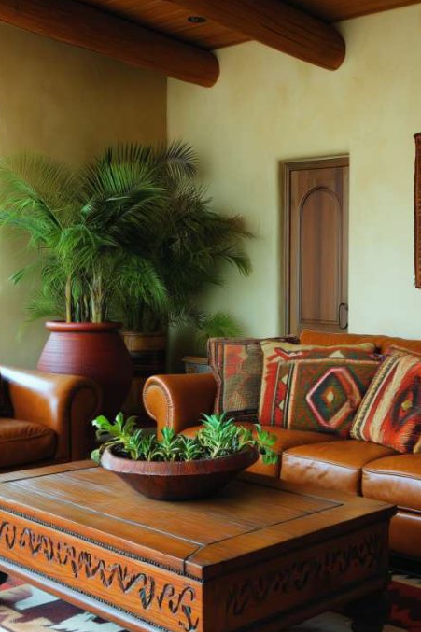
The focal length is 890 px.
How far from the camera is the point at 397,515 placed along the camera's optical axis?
337 cm

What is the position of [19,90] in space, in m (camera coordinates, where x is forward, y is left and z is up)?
(5.98, 1.25, 1.47)

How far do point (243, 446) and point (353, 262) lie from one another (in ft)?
10.3

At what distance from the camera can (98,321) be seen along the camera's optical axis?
18.5ft

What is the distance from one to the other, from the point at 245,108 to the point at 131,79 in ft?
3.05

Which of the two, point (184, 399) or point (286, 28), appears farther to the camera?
point (286, 28)

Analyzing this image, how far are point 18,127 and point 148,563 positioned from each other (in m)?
4.28

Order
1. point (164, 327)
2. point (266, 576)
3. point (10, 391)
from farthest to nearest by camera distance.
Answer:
point (164, 327) > point (10, 391) > point (266, 576)

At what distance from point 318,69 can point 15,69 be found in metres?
1.98

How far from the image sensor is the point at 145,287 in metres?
5.81

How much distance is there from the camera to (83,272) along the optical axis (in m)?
5.70

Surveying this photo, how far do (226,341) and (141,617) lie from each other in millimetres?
2335

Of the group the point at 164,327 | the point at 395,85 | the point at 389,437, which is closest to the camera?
the point at 389,437

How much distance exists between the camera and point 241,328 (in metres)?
6.41

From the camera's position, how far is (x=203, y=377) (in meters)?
4.52

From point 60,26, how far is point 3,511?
11.7 ft

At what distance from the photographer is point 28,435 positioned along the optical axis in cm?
419

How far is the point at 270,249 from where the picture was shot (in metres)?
6.22

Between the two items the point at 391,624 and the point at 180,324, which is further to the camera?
the point at 180,324

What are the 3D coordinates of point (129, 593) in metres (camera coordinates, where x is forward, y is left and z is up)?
(2.36, 0.22, -0.74)

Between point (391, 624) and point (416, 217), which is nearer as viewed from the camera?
point (391, 624)

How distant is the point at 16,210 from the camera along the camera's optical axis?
19.1 feet

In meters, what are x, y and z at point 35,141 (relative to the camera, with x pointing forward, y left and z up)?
(6.07, 1.17, 1.16)
